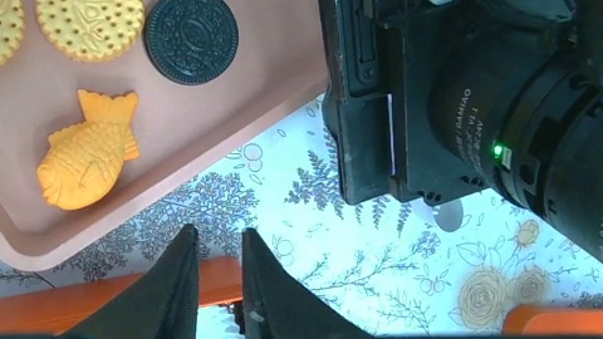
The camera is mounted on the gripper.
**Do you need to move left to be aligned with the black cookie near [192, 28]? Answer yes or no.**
Yes.

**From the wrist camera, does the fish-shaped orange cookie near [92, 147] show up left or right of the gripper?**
left

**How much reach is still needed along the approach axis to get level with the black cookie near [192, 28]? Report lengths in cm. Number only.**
13.6

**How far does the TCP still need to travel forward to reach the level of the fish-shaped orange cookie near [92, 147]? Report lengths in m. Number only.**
0.083

